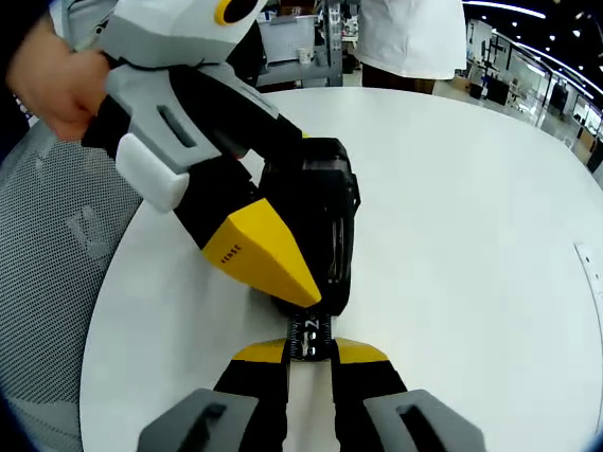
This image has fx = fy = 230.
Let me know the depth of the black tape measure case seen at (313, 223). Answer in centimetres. About 9.7 centimeters
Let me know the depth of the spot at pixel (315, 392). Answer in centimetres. About 10.6 centimeters
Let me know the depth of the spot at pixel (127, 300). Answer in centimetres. About 15.2 centimeters
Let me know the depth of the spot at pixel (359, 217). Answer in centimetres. About 18.7 centimeters
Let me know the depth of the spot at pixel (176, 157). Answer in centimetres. About 6.3 centimeters
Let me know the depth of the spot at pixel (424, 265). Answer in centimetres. About 15.2 centimeters
